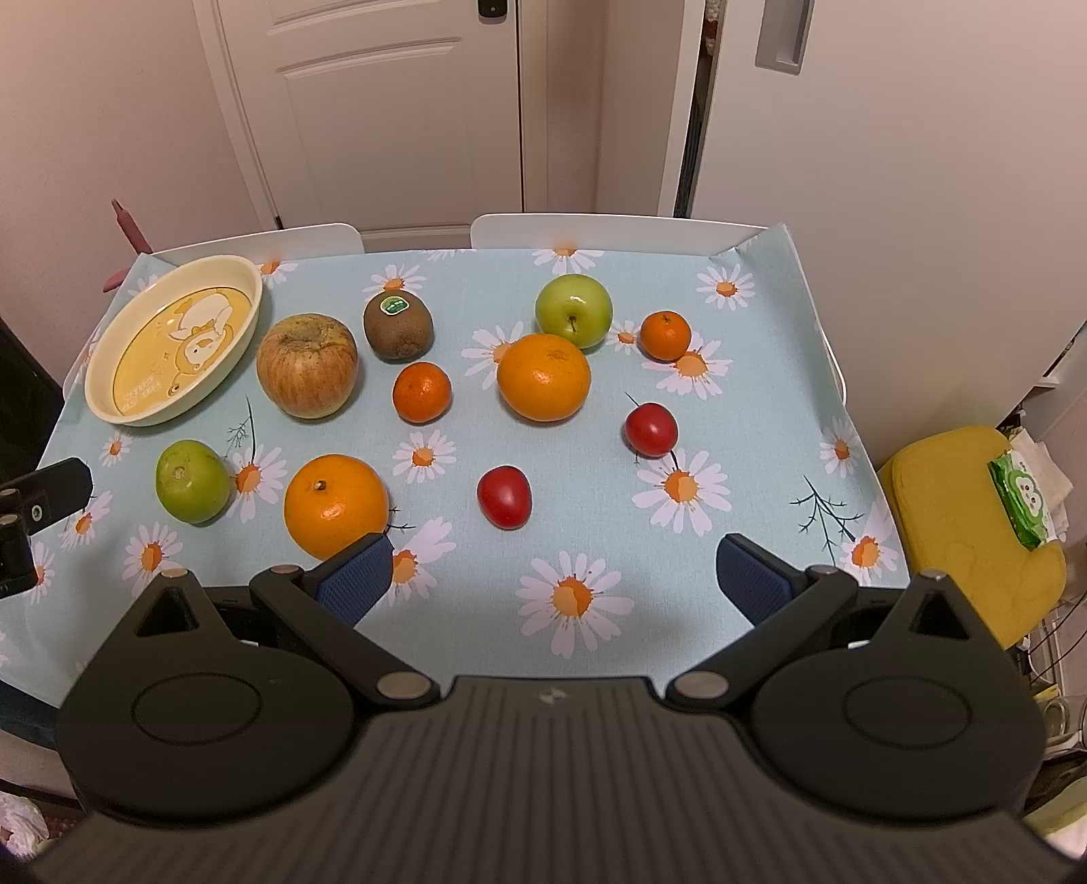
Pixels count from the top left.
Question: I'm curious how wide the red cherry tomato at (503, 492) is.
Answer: 3.0 cm

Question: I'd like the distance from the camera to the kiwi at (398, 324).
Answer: 34.2 cm

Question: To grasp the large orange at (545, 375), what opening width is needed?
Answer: 5.7 cm

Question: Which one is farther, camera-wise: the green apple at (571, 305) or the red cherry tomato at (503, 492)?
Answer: the green apple

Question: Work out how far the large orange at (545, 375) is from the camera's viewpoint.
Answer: 30.5 cm

